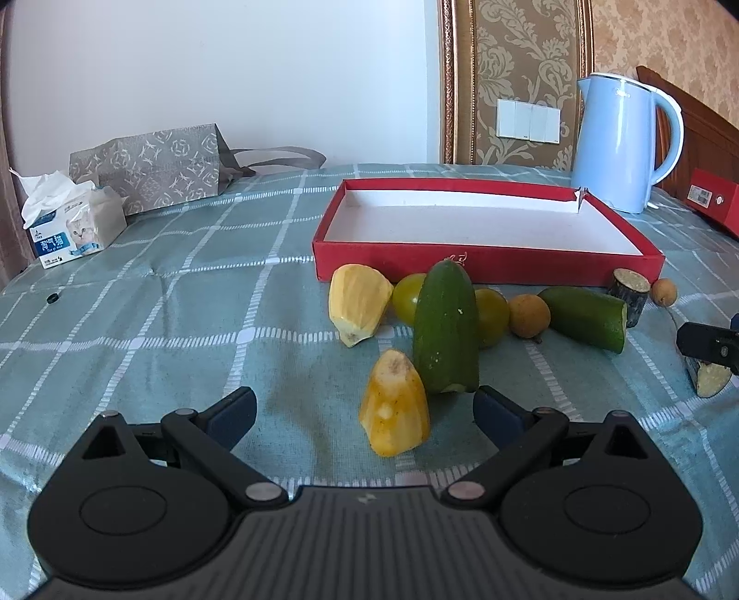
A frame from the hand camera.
- Let me know how far beyond the surface at (313,381) the red tray near (485,266) sits along the viewing direction. Measure in m.
- Approximately 0.059 m
- Can you tell how far the surface at (356,212) is from the camera, in m?
- Approximately 0.388 m
- Find the depth of the surface at (236,343). Measure in m.
- Approximately 0.210 m
- What's the depth of the surface at (592,298) in this frame, in m?
- Approximately 0.189 m
- camera to the surface at (433,341) distance pls
Measure in m.
- Approximately 0.159 m
- Give me the range from the camera to the surface at (138,201). Measure in m.
- Approximately 0.440 m
- Determine the distance from the surface at (236,343) to the surface at (220,328). Measure in m.
- Approximately 0.024 m
- depth from camera for the surface at (220,328)
Measure in m.
- Approximately 0.224 m
